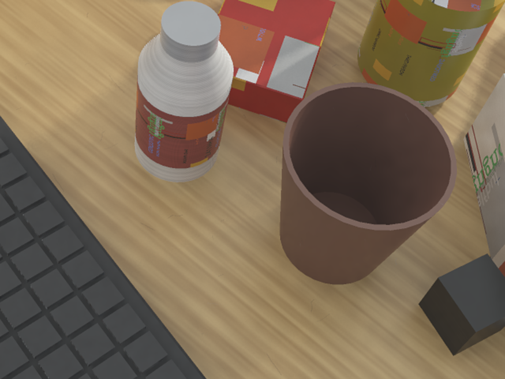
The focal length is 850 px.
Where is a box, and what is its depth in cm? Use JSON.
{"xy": [272, 51], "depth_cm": 53.3}
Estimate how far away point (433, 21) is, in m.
0.490
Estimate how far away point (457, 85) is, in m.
0.555
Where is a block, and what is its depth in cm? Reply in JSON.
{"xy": [467, 304], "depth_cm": 45.0}
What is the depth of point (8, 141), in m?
0.487
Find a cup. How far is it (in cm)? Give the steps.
Location: (359, 178)
Edges: (280, 237), (423, 107)
Span in the image = √((423 - 280)² + (237 - 107)²) = 193 px
Real span ≈ 10.8 cm
Distance from the camera = focal length × real span / span in the image = 850 × 10.8 / 193 = 47.6 cm
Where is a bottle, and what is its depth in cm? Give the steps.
Location: (182, 94)
Edges: (136, 88), (229, 94)
Span in the image = √((229 - 136)² + (94 - 88)²) = 93 px
Real span ≈ 5.0 cm
Distance from the camera = focal length × real span / span in the image = 850 × 5.0 / 93 = 45.7 cm
